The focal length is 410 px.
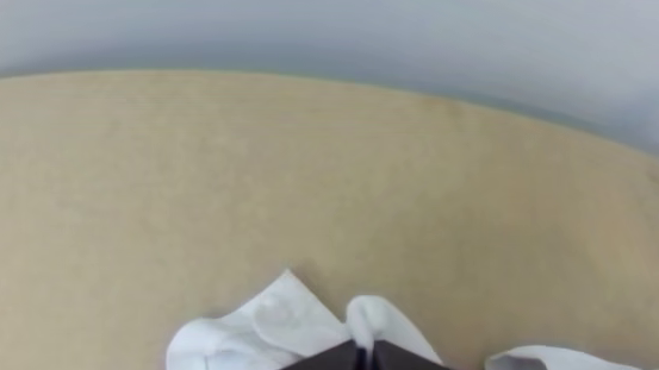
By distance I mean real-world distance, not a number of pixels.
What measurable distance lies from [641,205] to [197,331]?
46.9 centimetres

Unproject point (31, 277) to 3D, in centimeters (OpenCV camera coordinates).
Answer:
(-22.5, 5.9, 24.4)

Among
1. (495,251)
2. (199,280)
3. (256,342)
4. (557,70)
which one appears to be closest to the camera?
(256,342)

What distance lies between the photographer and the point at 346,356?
86 mm

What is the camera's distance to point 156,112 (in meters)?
0.325

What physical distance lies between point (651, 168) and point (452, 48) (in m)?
0.310

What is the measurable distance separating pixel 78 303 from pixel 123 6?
9.67 inches

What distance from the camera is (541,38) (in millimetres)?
354

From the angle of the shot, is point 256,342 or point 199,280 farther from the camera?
point 199,280

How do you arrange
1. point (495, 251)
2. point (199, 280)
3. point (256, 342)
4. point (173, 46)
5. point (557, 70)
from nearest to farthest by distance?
point (256, 342) < point (199, 280) < point (495, 251) < point (173, 46) < point (557, 70)

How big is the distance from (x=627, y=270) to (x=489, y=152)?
190 millimetres

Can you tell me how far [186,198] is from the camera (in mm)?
293

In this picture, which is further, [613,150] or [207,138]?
[613,150]

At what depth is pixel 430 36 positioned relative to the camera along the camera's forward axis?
14.24 inches

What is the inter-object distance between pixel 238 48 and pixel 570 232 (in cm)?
35.3

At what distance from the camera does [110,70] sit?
340mm

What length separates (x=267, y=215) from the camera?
0.972ft

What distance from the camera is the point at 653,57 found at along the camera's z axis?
1.148ft

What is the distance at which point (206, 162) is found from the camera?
1.014 feet

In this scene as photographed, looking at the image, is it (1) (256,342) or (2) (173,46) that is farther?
(2) (173,46)

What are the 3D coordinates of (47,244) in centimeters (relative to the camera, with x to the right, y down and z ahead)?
(-21.6, 3.6, 25.8)

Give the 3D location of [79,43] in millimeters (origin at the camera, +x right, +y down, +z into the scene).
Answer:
(-240, -144, 326)

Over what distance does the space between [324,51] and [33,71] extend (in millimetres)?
306
